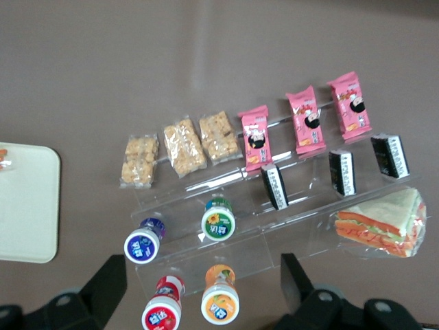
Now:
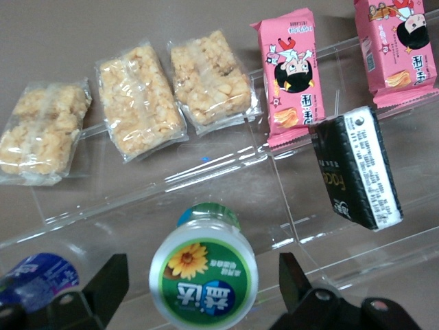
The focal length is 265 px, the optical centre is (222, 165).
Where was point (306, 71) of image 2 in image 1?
[262, 139]
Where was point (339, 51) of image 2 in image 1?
[286, 118]
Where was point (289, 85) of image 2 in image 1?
[254, 145]
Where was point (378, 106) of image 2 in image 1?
[297, 153]
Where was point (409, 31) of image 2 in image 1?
[310, 121]
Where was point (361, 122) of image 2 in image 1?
[273, 172]
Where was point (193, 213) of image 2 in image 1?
[212, 203]
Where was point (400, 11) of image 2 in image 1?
[306, 111]
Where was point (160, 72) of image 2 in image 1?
[195, 134]
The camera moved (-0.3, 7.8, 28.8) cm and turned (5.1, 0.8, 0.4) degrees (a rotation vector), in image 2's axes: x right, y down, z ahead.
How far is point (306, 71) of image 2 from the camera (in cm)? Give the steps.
Match in image 1: (262, 139)
Lens distortion: small
Without the rotation = (262, 139) rotated by (-5.1, -0.8, -0.4) degrees = (258, 162)
Disparity in y = 162 − 71 = 91 px
Pixels from centre = 162 − 165 = -3 px
Depth = (focal length × move down − pixels from centre × move ahead) ÷ disparity = (265 × 7.8 − (-3) × 28.8) ÷ 91 = (2067 − (-86.4)) ÷ 91 = 2153.4 ÷ 91 = 23.7 cm
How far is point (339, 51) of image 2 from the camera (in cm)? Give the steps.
Match in image 1: (286, 118)
Lens distortion: small
Without the rotation = (286, 118) rotated by (-5.1, -0.8, -0.4) degrees = (281, 142)
Disparity in y = 142 − 51 = 91 px
Pixels from centre = 142 − 165 = -23 px
Depth = (focal length × move down − pixels from centre × move ahead) ÷ disparity = (265 × 7.8 − (-23) × 28.8) ÷ 91 = (2067 − (-662.4)) ÷ 91 = 2729.4 ÷ 91 = 30.0 cm
